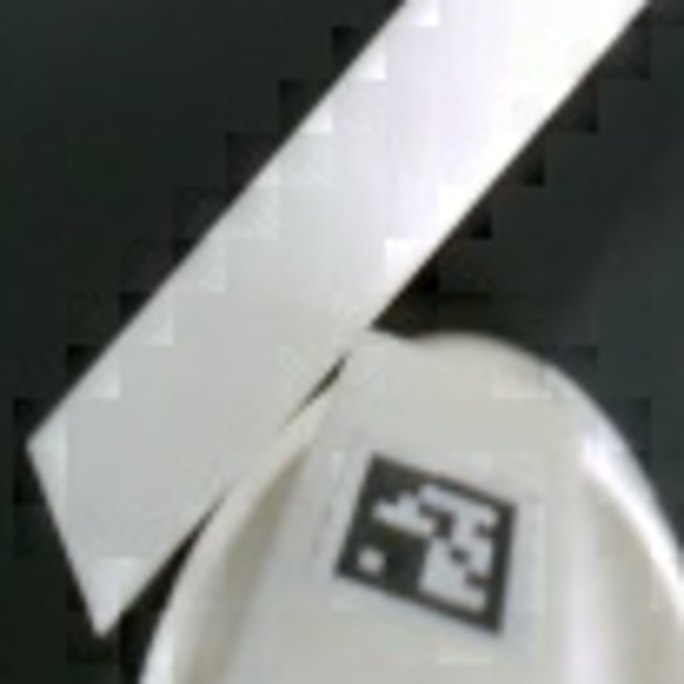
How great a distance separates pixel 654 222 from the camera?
0.185 meters

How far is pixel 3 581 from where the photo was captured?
0.207 meters

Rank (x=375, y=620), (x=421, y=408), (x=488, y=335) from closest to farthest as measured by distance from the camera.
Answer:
(x=375, y=620) → (x=421, y=408) → (x=488, y=335)

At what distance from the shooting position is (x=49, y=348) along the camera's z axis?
20.3cm

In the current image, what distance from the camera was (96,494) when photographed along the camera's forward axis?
171mm

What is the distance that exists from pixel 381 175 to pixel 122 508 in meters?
0.049

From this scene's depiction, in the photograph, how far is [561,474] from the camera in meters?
0.142

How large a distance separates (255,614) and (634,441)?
0.314 feet

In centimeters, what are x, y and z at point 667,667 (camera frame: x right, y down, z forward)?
(5.5, 3.1, 17.5)

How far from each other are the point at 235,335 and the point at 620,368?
7.0 cm

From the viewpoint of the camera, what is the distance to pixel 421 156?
16.0 cm

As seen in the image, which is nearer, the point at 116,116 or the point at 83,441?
the point at 83,441

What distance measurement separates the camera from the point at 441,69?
15.8cm

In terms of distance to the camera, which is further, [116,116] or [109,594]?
[116,116]

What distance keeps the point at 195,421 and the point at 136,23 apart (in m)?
0.052

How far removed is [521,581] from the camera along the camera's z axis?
0.125m

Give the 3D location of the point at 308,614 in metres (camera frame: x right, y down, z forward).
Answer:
(-0.003, 0.016, 0.116)

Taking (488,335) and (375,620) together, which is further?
(488,335)

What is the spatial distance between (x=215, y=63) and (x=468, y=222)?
4.9 cm

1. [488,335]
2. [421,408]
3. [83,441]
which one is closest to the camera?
[421,408]

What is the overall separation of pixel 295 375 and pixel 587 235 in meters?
0.058

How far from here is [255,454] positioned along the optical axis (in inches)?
6.56

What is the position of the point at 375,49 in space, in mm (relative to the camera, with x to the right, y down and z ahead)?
(5, -25, 160)
